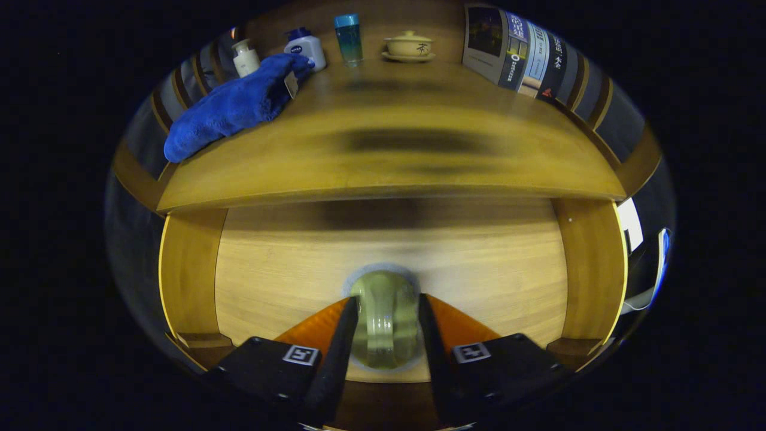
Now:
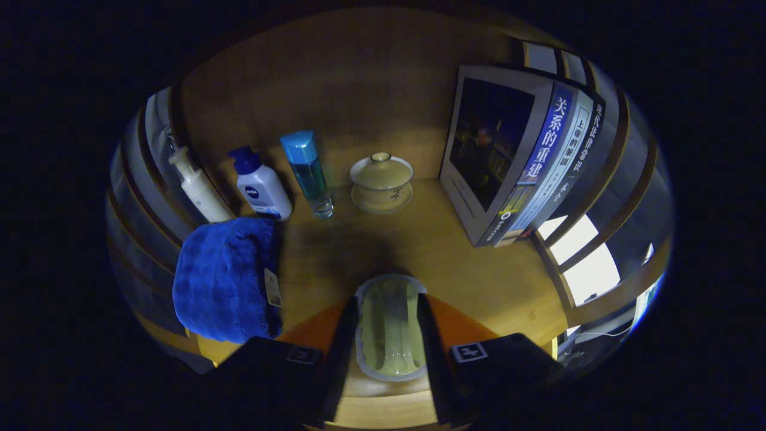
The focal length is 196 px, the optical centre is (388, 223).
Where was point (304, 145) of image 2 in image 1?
[351, 16]
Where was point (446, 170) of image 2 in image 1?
[466, 54]
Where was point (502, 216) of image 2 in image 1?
[513, 57]
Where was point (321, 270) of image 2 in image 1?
[344, 85]
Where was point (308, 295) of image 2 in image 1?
[325, 96]
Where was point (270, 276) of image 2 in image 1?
[294, 79]
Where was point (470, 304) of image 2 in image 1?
[502, 112]
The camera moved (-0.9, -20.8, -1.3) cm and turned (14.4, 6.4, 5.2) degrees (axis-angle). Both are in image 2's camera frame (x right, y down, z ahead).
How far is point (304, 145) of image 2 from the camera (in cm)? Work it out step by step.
Same point in image 1: (351, 16)
Lens distortion: too large to triangulate
Depth by eye ≈ 17.5 cm
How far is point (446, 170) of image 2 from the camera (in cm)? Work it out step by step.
Same point in image 1: (466, 54)
Lens distortion: too large to triangulate
Depth by eye ≈ 30.6 cm
